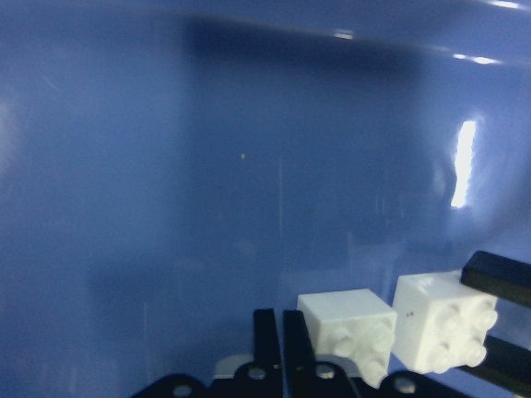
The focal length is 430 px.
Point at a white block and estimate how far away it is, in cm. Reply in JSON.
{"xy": [444, 318], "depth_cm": 15.9}
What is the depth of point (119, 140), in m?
0.130
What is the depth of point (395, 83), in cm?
15.5
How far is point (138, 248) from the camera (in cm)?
14.0
